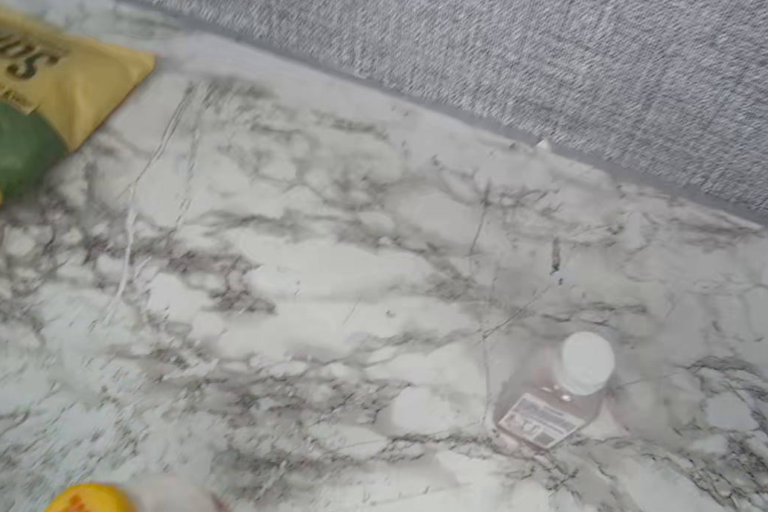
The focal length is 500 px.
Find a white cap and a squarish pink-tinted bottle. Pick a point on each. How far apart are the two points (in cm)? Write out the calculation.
White cap: at (586, 357), depth ~ 35.9 cm
Squarish pink-tinted bottle: at (551, 403), depth ~ 38.3 cm
Offset in the image plane ~ 4.1 cm
Depth offset = 38.3 - 35.9 = 2.4 cm
Total distance = sqrt(offset in the image plane**2 + depth offset**2) = sqrt(4.1**2 + 2.4**2) = 4.8 cm
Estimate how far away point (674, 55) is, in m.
0.522
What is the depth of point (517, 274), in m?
0.573
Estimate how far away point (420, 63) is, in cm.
63.9
